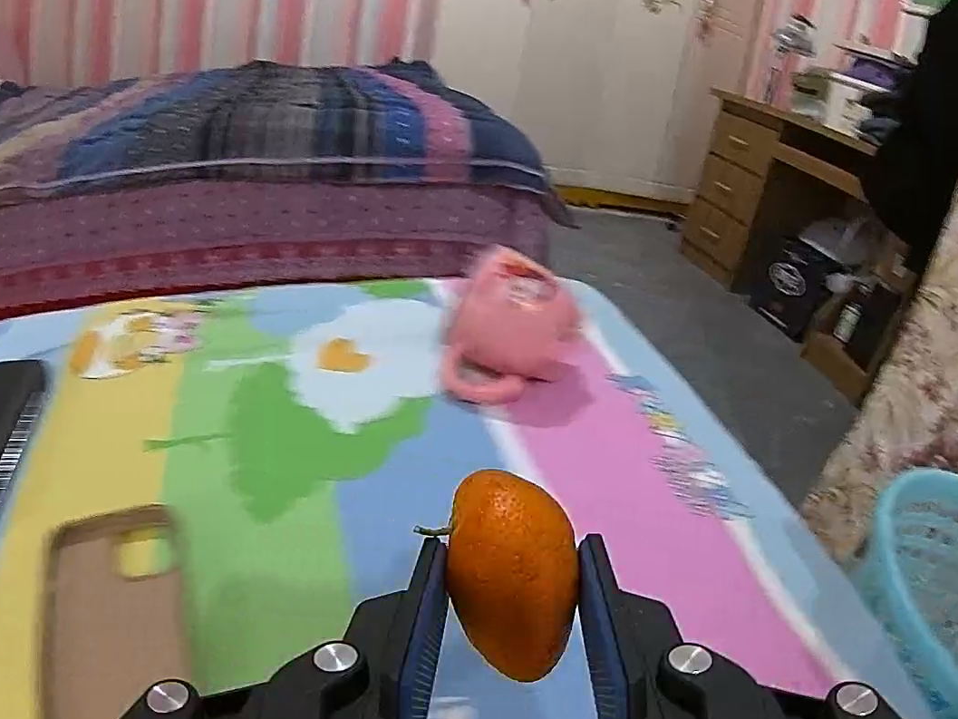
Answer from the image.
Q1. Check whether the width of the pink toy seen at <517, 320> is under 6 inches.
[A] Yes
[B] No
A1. A

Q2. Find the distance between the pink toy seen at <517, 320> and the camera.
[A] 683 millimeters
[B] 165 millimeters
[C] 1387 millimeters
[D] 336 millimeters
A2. D

